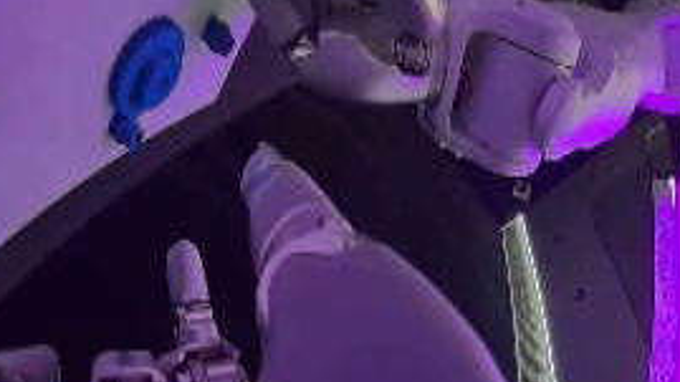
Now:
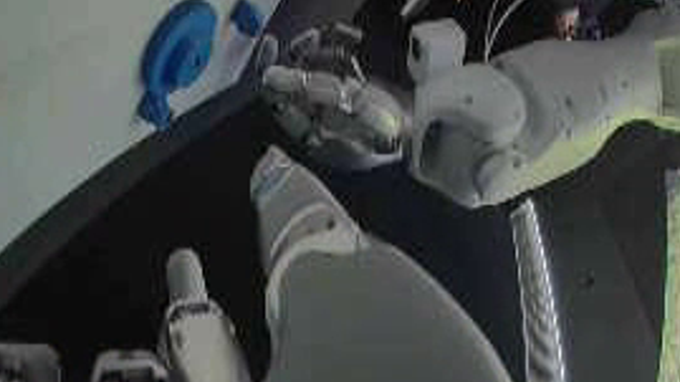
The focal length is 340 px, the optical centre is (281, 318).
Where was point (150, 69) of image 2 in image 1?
[118, 90]
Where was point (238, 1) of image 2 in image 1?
[208, 20]
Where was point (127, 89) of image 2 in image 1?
[95, 111]
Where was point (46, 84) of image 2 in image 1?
[9, 109]
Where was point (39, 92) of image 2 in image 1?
[2, 117]
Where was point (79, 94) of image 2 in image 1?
[44, 118]
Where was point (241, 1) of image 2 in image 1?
[210, 20]
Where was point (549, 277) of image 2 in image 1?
[541, 295]
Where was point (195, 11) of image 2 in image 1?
[161, 31]
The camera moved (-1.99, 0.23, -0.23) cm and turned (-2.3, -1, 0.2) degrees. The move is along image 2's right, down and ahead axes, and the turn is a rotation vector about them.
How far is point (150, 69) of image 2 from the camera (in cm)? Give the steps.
In image 1: (118, 90)
Lens distortion: too large to triangulate
Estimated depth ~ 18.0 cm
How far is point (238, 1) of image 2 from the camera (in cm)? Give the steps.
In image 1: (208, 20)
Lens distortion: too large to triangulate
Estimated depth ~ 21.9 cm
